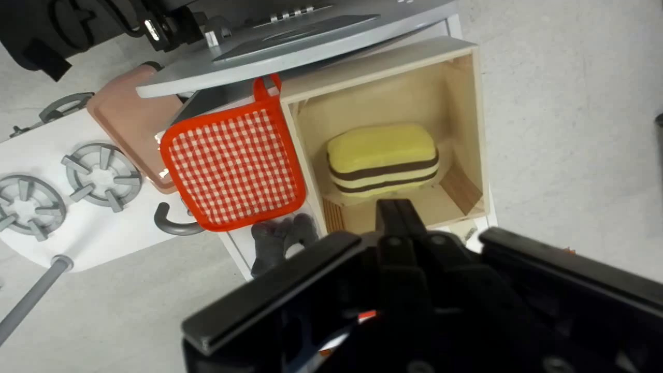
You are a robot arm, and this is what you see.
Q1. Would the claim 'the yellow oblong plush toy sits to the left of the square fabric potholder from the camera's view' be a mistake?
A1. Yes.

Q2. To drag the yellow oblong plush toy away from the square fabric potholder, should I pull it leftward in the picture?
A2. No.

